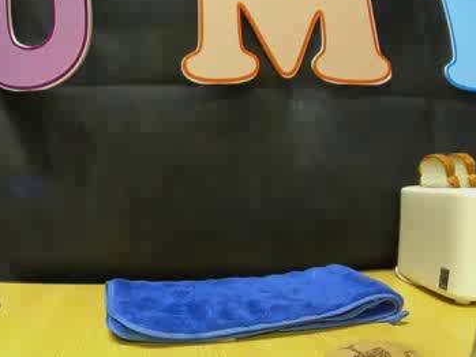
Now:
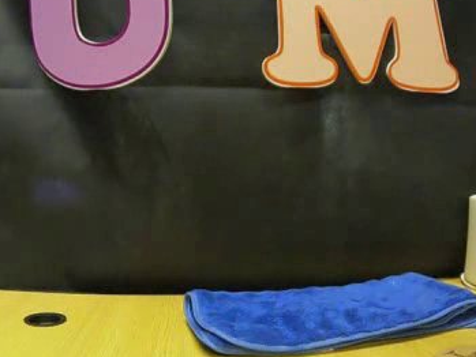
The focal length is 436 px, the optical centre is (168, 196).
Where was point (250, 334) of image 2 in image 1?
[151, 322]
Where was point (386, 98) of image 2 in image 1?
[314, 91]
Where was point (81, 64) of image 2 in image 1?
[13, 67]
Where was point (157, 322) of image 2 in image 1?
[81, 309]
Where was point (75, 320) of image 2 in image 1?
[8, 308]
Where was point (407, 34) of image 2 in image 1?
[335, 27]
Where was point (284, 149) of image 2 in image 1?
[209, 144]
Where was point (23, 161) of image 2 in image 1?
out of view
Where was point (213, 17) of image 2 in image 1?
[137, 17]
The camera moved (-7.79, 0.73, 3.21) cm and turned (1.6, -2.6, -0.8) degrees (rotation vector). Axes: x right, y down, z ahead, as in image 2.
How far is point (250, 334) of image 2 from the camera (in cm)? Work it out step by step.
In image 1: (151, 322)
Lens distortion: too large to triangulate
Depth by eye ≈ 40.1 cm
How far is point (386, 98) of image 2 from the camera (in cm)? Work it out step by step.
In image 1: (314, 91)
Lens distortion: too large to triangulate
Depth by eye ≈ 58.7 cm
